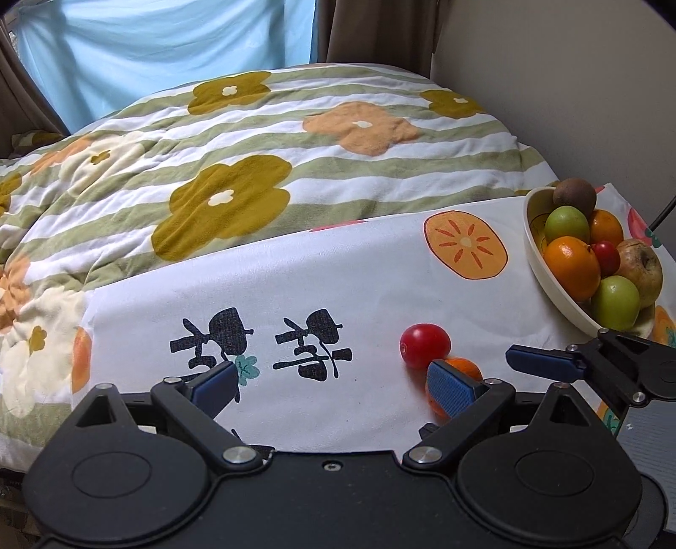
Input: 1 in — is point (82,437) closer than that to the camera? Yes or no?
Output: no
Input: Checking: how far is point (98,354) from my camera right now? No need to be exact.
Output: 8 in
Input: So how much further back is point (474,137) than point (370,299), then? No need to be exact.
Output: 19 in
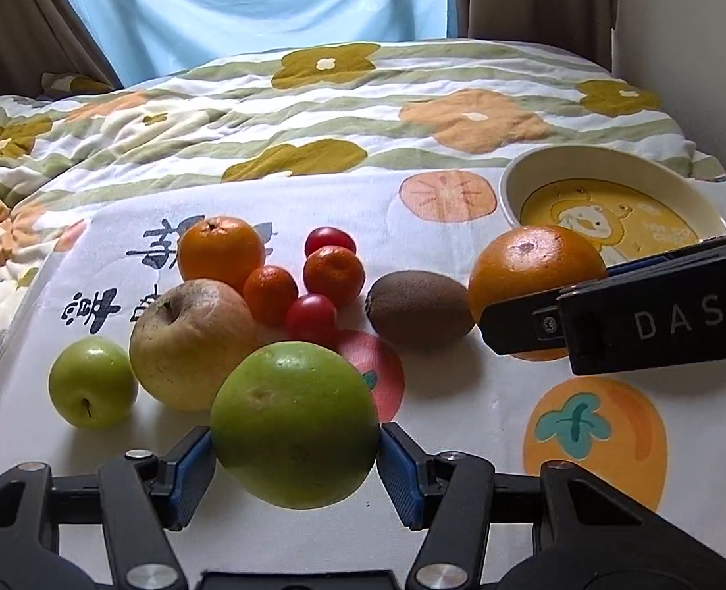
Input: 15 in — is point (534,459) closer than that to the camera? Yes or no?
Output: yes
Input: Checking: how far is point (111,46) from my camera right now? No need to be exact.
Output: 56 in
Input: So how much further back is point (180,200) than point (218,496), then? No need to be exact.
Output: 8 in
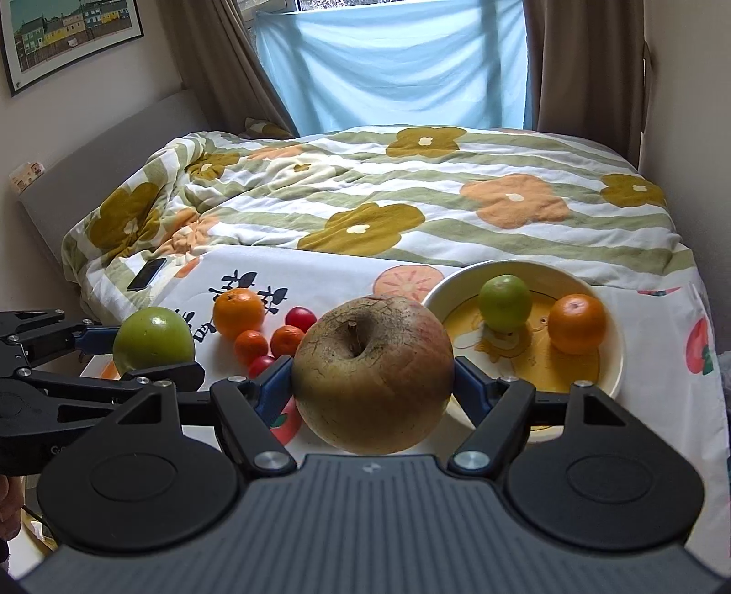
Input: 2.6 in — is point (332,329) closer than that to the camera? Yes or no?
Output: no
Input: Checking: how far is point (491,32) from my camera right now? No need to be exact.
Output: 44 in
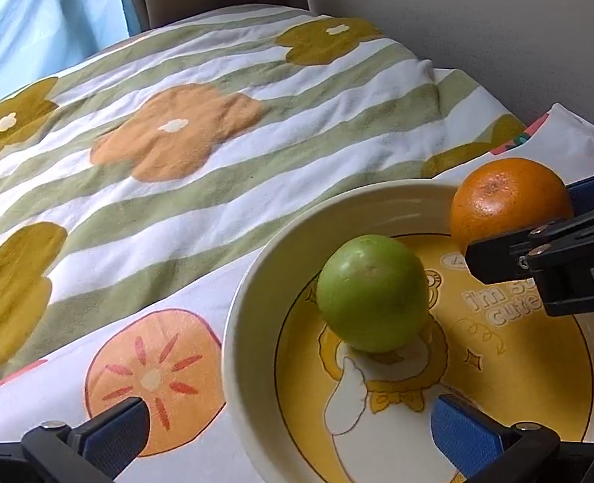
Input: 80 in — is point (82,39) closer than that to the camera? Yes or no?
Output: yes
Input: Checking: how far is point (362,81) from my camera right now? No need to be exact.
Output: 29 in
